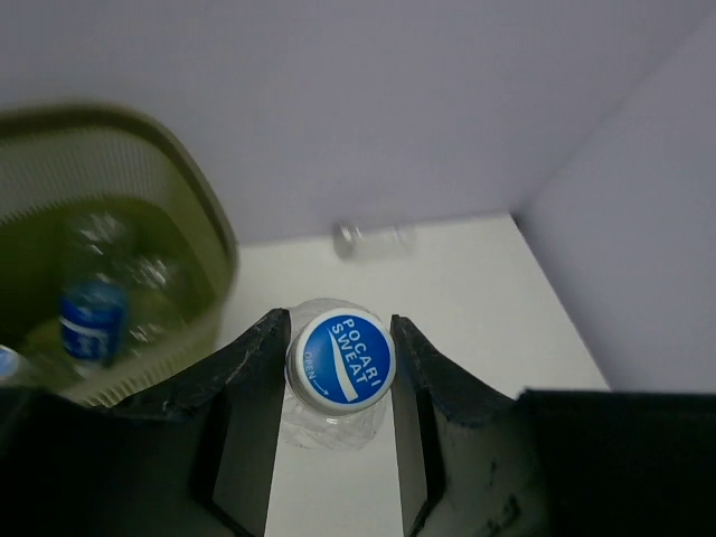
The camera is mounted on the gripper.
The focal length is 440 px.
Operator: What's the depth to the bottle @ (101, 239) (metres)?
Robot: Depth: 0.443 m.
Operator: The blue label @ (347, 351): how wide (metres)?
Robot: Around 0.024 m across.
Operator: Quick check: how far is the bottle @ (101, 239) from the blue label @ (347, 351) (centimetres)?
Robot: About 41.7 cm.
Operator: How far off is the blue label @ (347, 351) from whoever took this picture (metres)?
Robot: Estimated at 0.119 m.
